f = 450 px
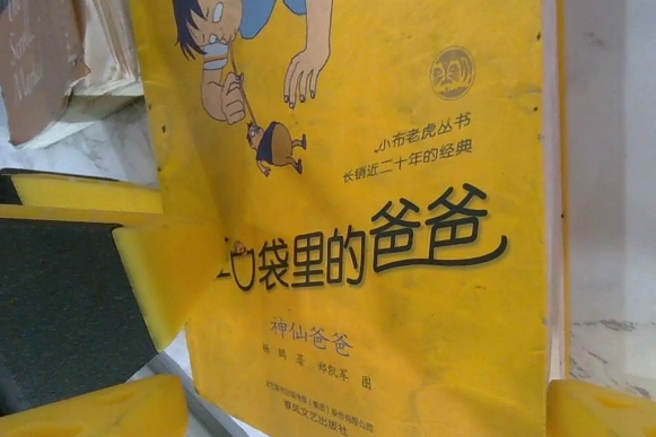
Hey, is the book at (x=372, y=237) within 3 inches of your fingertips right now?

Yes.

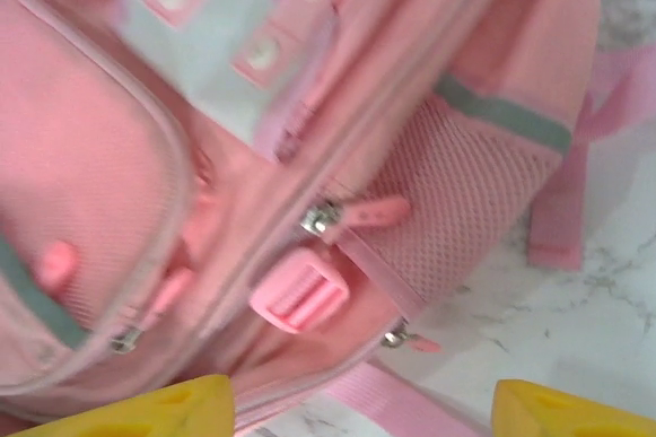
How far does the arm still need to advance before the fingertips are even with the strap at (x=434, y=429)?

Approx. 3.5 inches.

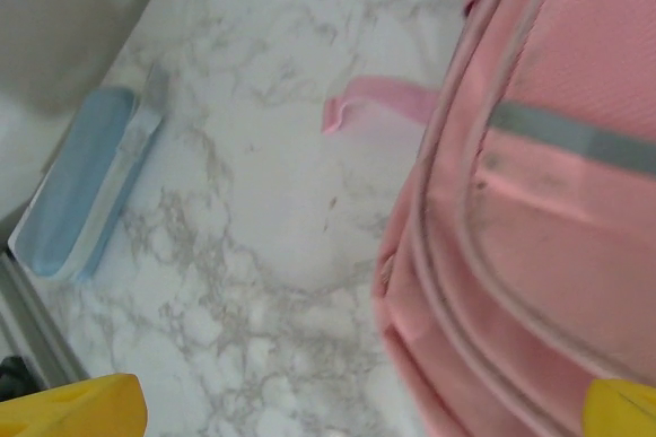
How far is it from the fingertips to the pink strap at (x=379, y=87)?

Close to 9.0 inches.

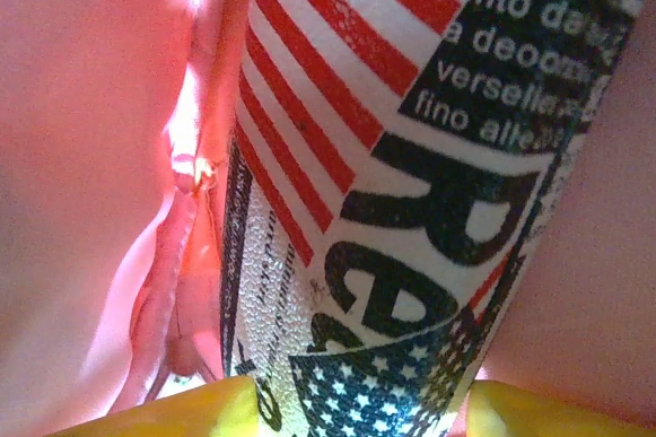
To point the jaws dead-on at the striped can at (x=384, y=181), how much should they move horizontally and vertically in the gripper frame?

0.1 inches to the right and 2.0 inches up, then it's aligned.

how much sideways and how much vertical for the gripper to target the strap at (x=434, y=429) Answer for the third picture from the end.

You'd go 1.4 inches to the right and 4.3 inches down.

